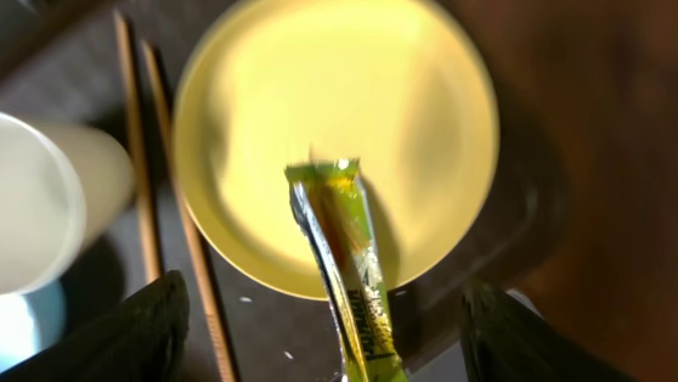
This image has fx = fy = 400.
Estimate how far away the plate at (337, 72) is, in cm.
23.1
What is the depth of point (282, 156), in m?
0.243
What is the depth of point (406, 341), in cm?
26.5
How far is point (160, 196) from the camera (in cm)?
24.2
